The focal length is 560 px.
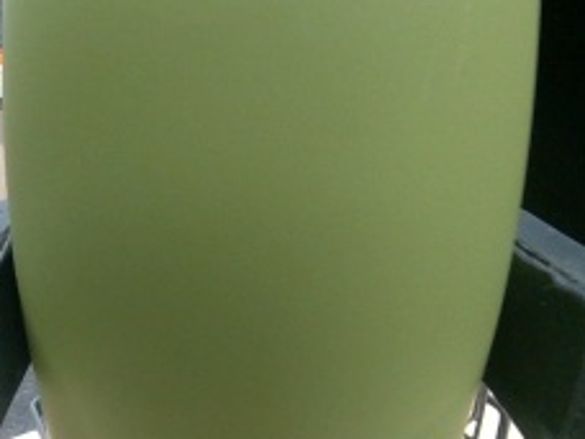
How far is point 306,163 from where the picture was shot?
52mm

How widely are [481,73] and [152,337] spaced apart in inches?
1.63

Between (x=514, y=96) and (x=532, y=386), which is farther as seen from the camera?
(x=532, y=386)

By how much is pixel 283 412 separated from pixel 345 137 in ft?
0.098

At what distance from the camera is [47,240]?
0.058 metres

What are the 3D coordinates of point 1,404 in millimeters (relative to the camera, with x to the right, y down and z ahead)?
(-41, 26, 74)

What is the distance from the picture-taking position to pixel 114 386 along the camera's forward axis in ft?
0.201

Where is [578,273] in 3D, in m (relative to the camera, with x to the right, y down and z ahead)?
(0.035, 0.007, 0.078)

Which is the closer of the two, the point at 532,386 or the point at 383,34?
the point at 383,34

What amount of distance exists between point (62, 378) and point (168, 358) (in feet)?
0.058

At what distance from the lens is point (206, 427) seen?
61 millimetres

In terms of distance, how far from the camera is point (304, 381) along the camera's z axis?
0.060 meters

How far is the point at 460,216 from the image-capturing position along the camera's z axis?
2.34 inches

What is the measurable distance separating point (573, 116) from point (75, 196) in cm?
107.1

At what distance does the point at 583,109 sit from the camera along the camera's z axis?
3.223ft

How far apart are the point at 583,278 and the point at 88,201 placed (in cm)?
6.1

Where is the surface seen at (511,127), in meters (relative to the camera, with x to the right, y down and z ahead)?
(0.022, -0.009, 0.060)

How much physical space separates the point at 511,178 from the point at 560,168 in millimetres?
1060

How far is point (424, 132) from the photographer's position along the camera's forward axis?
5.4cm

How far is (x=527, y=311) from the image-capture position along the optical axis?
0.269ft
